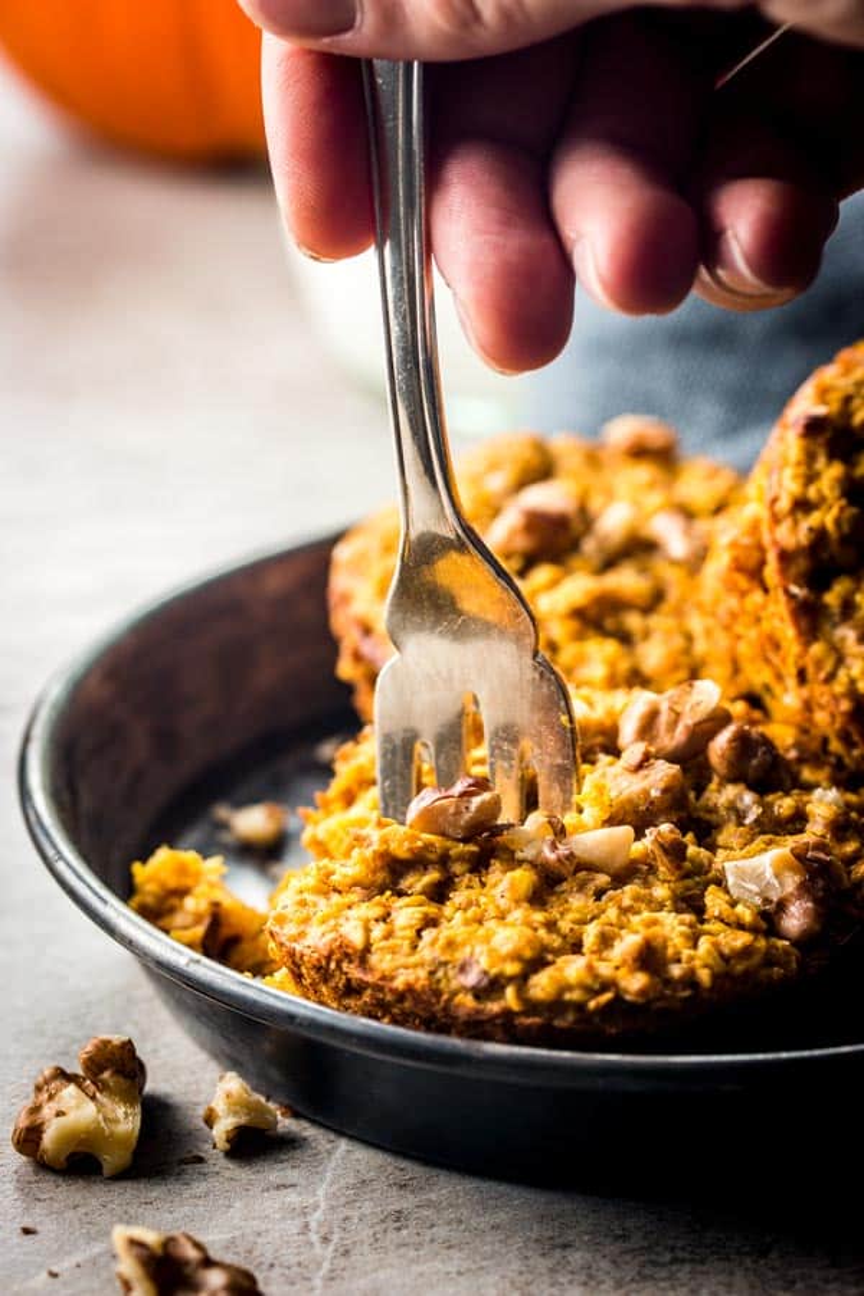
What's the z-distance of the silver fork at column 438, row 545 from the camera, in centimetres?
29.7cm, roughly.

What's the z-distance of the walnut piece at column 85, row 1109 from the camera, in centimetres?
29.6cm, roughly.

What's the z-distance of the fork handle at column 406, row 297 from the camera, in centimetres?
28.8cm, roughly.

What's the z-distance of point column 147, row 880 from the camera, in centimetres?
32.7cm, roughly.

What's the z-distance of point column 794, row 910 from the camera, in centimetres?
27.7cm, roughly.

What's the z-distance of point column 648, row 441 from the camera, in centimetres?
38.1cm, roughly.

